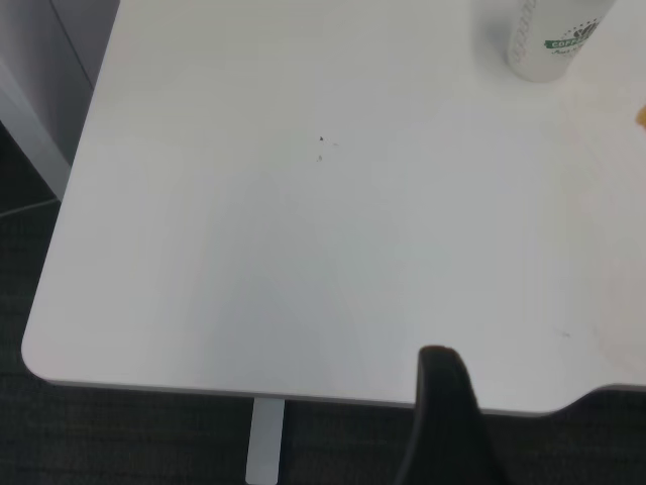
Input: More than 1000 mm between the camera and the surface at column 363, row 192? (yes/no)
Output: no
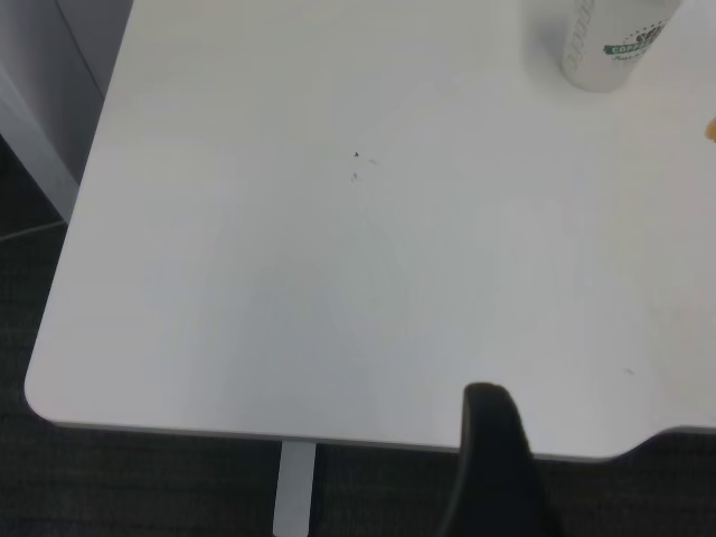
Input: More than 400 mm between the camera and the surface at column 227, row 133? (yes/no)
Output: yes
